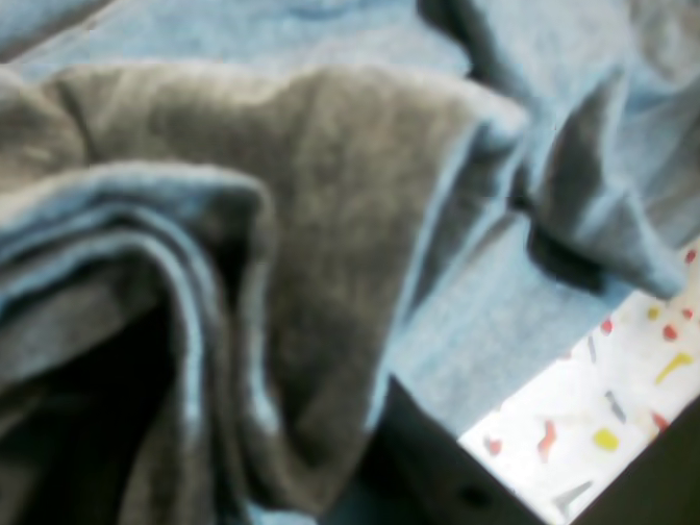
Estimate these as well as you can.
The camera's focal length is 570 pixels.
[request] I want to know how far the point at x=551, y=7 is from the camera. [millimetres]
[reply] 213
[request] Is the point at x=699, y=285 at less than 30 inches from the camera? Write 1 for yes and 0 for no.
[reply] 1
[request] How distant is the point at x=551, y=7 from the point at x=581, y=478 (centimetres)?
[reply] 19.0
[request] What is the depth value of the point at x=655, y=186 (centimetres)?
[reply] 31.8
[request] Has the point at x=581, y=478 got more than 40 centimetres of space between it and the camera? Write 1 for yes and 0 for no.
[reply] 0
